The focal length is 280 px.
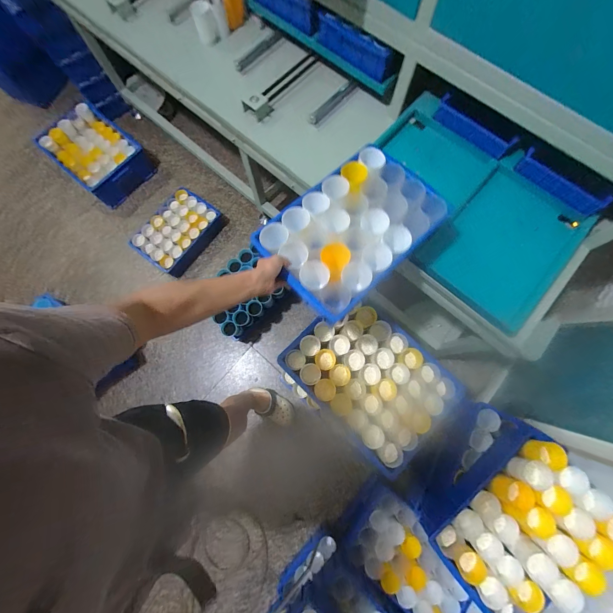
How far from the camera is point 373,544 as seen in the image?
0.95m

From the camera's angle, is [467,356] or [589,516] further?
[467,356]

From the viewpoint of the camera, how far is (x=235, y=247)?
5.007ft

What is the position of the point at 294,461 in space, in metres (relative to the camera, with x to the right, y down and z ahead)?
(-0.054, 0.700, 1.260)

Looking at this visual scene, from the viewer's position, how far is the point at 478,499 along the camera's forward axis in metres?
0.71

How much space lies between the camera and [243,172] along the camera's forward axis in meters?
1.77

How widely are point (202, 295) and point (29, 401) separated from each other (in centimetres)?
27.8

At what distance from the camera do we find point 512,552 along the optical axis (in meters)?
0.67

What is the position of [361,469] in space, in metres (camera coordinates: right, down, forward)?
(0.231, 0.683, 1.169)

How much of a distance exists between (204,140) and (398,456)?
186.5cm

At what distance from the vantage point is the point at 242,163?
169.2cm

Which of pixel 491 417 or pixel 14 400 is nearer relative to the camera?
pixel 14 400

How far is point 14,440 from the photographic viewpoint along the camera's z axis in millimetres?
177

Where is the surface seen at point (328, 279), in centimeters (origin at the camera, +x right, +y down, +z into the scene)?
(4.5, -5.6, 57.9)

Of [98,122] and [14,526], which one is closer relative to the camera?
[14,526]

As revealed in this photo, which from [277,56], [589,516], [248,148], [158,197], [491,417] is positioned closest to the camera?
[589,516]

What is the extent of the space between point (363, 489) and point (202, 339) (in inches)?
37.22

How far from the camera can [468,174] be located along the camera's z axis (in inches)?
34.18

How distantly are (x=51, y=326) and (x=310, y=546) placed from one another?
1258mm

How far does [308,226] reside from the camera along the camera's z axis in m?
0.63

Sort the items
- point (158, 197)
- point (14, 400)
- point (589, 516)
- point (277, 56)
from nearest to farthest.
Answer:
1. point (14, 400)
2. point (589, 516)
3. point (277, 56)
4. point (158, 197)

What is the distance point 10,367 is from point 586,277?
7.462 ft
